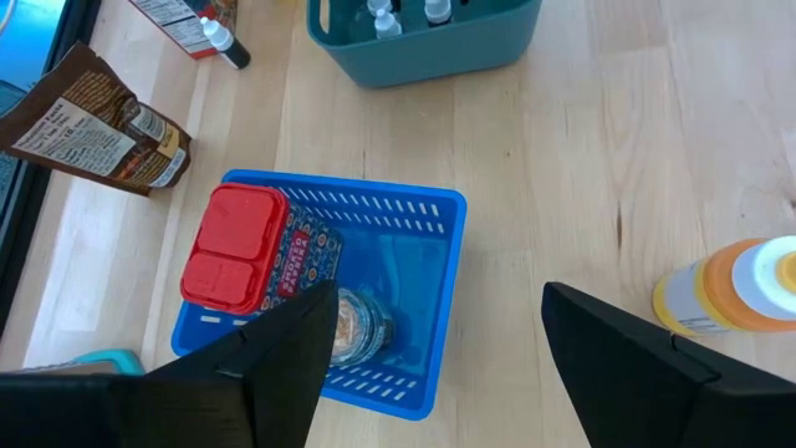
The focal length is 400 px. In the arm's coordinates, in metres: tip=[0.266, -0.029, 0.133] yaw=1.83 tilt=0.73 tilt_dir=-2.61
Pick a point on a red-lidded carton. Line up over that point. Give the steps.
Red-lidded carton: at (243, 260)
Where the gripper would land: (475, 339)
Gap right in the image ≈ -0.107 m
Gap up in the image ≈ 0.034 m
Image right, in the arm's axes = (cos(yaw), sin(yaw)) = (cos(1.83), sin(1.83)) = (-0.256, 0.967)
Image up, in the arm's axes = (-sin(yaw), cos(yaw)) = (-0.967, -0.256)
Move = gap right × image right + gap up × image up = -0.107 × (-0.256, 0.967) + 0.034 × (-0.967, -0.256) = (-0.005, -0.112) m
Target = tip + move = (0.266, -0.029) + (-0.005, -0.112) = (0.261, -0.141) m
Length of the move = √((-0.005)² + (-0.112)²) = 0.112 m
Already lined up (within 0.02 m)? 0.112 ≥ 0.02, so no
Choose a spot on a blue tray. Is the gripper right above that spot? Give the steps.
Blue tray: at (434, 213)
Where the gripper would land: (475, 339)
Gap right in the image ≈ -0.017 m
Gap up in the image ≈ 0.066 m
Image right, in the arm's axes = (cos(yaw), sin(yaw)) = (cos(1.83), sin(1.83)) = (-0.256, 0.967)
Image up, in the arm's axes = (-sin(yaw), cos(yaw)) = (-0.967, -0.256)
Move = gap right × image right + gap up × image up = -0.017 × (-0.256, 0.967) + 0.066 × (-0.967, -0.256) = (-0.059, -0.033) m
Target = tip + move = (0.266, -0.029) + (-0.059, -0.033) = (0.207, -0.062) m
Length of the move = √((-0.059)² + (-0.033)²) = 0.068 m
Lined up (within 0.02 m)? 0.068 ≥ 0.02, so no
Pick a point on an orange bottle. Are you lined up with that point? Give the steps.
Orange bottle: at (734, 293)
Where the gripper would land: (475, 339)
Gap right in the image ≈ 0.101 m
Gap up in the image ≈ 0.009 m
Image right, in the arm's axes = (cos(yaw), sin(yaw)) = (cos(1.83), sin(1.83)) = (-0.256, 0.967)
Image up, in the arm's axes = (-sin(yaw), cos(yaw)) = (-0.967, -0.256)
Move = gap right × image right + gap up × image up = 0.101 × (-0.256, 0.967) + 0.009 × (-0.967, -0.256) = (-0.035, 0.095) m
Target = tip + move = (0.266, -0.029) + (-0.035, 0.095) = (0.231, 0.066) m
Length of the move = √((-0.035)² + 0.095²) = 0.101 m
Lined up (within 0.02 m)? 0.101 ≥ 0.02, so no
